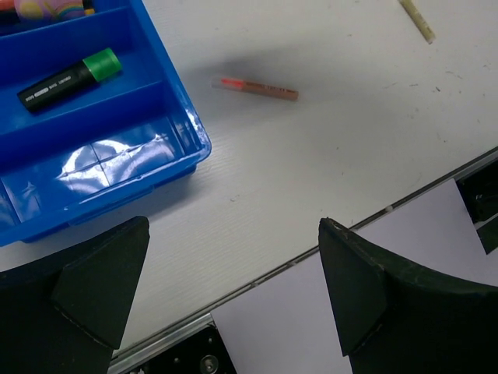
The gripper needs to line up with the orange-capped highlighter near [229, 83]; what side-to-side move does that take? Roughly 0.014 meters left for the orange-capped highlighter.
